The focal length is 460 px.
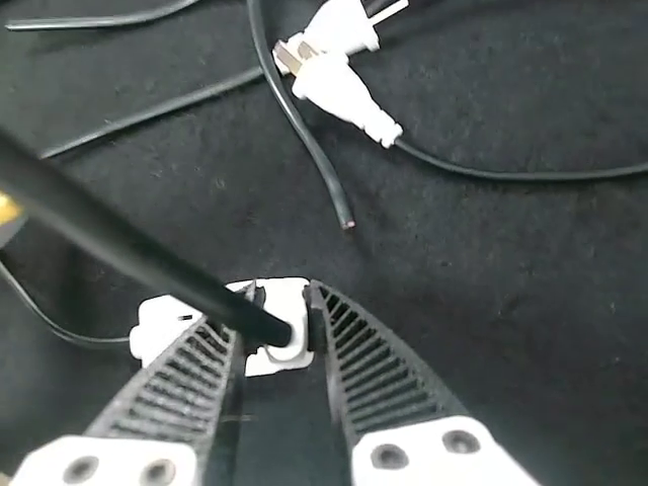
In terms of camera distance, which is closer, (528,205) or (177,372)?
(177,372)

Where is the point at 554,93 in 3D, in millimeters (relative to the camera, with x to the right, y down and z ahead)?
(78, -47, 153)

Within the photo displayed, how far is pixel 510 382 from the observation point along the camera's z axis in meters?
0.140

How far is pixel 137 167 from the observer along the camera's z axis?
191mm

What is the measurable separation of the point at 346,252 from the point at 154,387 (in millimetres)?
86

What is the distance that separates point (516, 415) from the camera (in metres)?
0.137

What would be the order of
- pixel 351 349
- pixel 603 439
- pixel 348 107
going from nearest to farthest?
pixel 351 349 < pixel 603 439 < pixel 348 107

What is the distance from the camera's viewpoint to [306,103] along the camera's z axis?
17.6 centimetres

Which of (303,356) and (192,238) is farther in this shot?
(192,238)

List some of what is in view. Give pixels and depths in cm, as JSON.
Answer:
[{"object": "white plug", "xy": [285, 354], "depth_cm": 11.9}]

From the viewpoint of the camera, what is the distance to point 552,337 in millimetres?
139

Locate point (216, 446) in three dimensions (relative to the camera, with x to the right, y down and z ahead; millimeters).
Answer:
(-18, 36, 80)

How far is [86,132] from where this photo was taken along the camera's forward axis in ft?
0.660

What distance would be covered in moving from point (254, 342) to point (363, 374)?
1.15 inches

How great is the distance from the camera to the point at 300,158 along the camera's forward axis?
17.2 cm

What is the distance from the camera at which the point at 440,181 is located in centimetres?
15.7

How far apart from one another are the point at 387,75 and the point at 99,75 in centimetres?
12.8

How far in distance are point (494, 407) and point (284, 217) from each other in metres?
0.093
